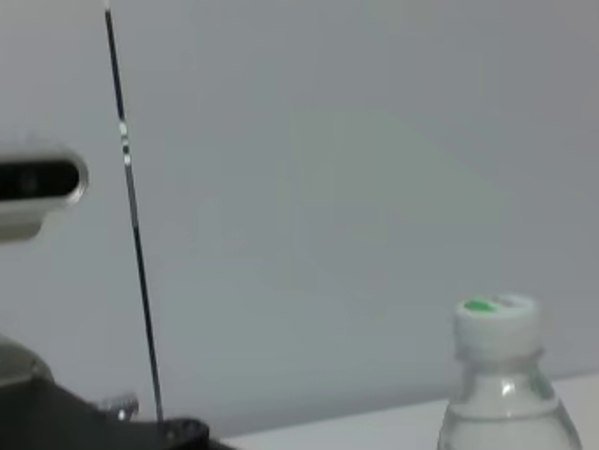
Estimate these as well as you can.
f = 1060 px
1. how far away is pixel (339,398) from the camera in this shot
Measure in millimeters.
846 mm.
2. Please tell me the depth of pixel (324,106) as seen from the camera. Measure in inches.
31.5 in.
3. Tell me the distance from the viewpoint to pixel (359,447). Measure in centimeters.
76.6 cm.
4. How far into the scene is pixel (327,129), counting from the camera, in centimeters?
80.5 cm.
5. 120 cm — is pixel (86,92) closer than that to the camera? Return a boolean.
True
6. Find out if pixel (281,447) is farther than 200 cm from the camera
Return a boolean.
False
